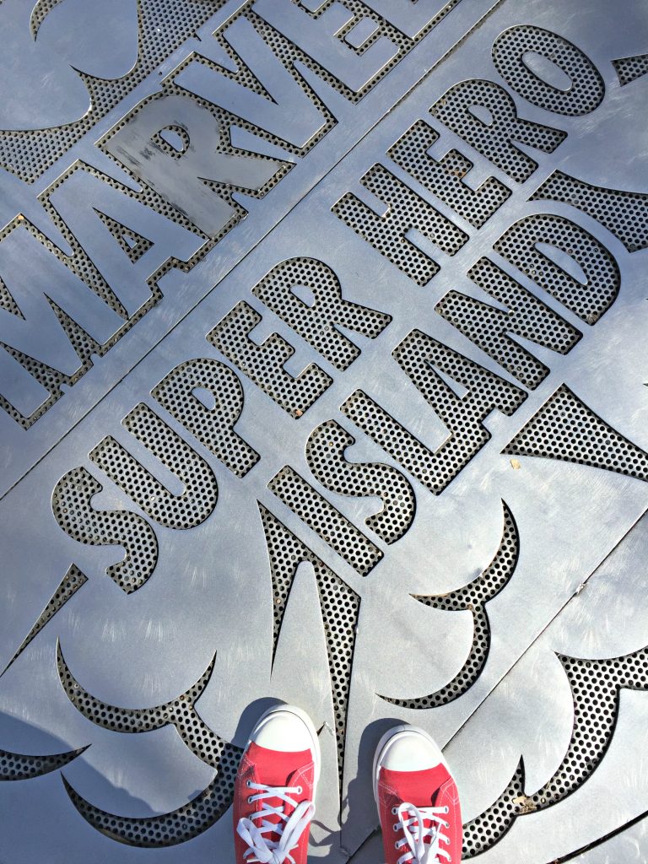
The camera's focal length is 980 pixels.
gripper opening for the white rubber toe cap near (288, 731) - 75 mm
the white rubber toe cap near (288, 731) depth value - 1117 mm
